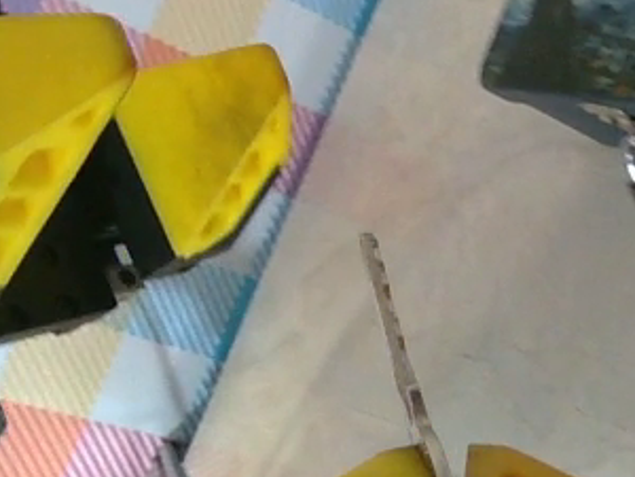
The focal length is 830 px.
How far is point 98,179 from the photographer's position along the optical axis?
25.2cm

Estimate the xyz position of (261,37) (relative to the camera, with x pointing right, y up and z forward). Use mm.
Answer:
(-52, 192, 798)

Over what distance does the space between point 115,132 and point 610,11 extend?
7.16 inches

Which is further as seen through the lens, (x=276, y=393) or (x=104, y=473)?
(x=104, y=473)

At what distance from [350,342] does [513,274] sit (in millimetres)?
168

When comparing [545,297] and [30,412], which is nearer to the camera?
[545,297]

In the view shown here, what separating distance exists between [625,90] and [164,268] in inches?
6.40

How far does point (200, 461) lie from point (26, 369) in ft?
0.609

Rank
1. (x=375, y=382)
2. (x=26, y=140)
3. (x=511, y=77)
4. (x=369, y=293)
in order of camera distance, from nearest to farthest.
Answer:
(x=26, y=140) → (x=511, y=77) → (x=375, y=382) → (x=369, y=293)

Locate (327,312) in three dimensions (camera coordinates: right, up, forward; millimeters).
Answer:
(9, -53, 615)

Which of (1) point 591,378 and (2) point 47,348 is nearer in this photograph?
(1) point 591,378

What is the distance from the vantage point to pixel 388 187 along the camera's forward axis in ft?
1.950

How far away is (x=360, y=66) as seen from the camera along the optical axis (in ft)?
2.384

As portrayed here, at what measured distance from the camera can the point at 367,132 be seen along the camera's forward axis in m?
0.661

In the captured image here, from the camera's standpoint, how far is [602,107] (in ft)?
0.967

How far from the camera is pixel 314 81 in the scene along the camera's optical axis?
0.823 metres

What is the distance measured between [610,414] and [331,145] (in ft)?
1.428

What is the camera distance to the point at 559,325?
0.379 m

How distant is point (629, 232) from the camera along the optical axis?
1.167 feet

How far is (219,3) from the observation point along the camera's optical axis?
0.779 meters

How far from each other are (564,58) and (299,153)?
53.2 centimetres

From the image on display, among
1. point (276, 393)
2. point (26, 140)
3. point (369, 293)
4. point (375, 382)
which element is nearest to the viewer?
point (26, 140)

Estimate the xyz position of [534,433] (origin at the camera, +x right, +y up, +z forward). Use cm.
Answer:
(9.8, -8.8, 37.1)
